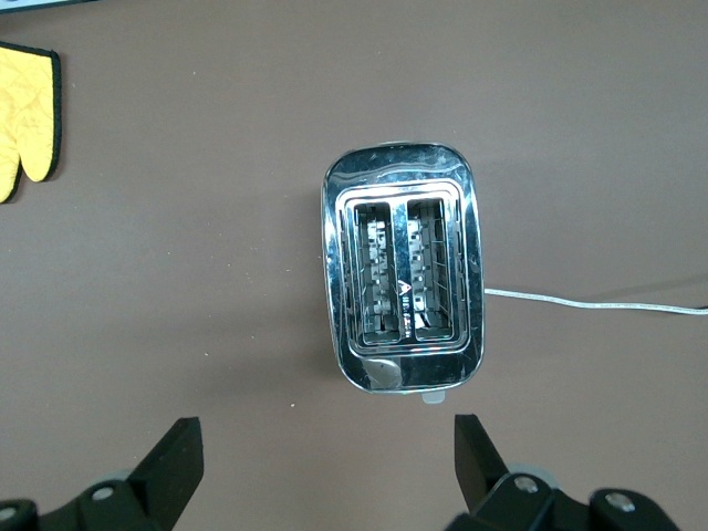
Question: Looking at the picture, what's the actual width of the toaster near [402, 277]? Tell me briefly.
Answer: It's about 15.2 cm across.

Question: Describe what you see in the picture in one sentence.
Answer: A shiny toaster with a pale cord sits on a plain grey-brown surface, with part of a yellow fabric item with dark trim at the left edge and two black gripper fingers at the bottom.

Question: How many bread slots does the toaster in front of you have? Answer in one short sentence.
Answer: The toaster has two slots.

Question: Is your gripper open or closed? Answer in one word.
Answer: Open

Question: How long is the toaster near [402, 277] physically? Tell me briefly.
Answer: Roughly 24.1 cm at its longest.

